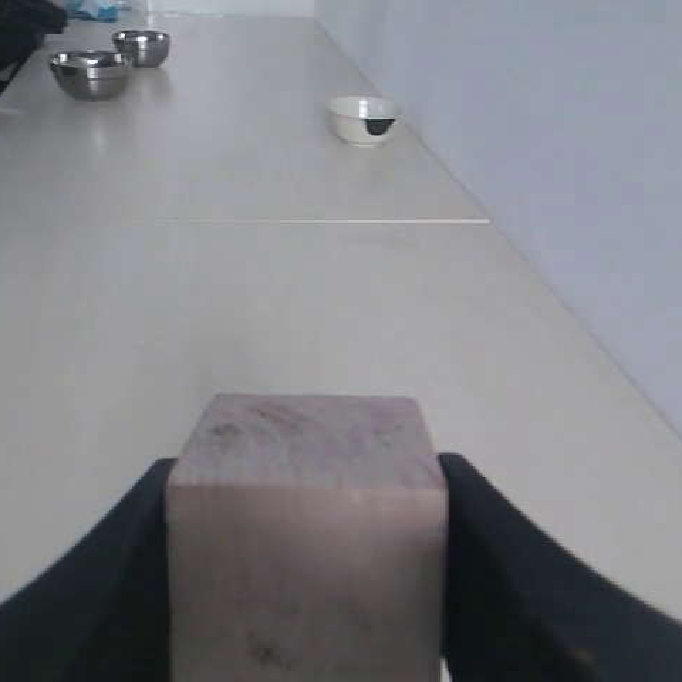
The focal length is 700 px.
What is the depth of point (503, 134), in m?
0.887
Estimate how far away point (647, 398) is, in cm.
61.4
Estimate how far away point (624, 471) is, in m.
0.535
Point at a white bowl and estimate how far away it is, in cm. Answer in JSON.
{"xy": [361, 120], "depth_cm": 111.4}
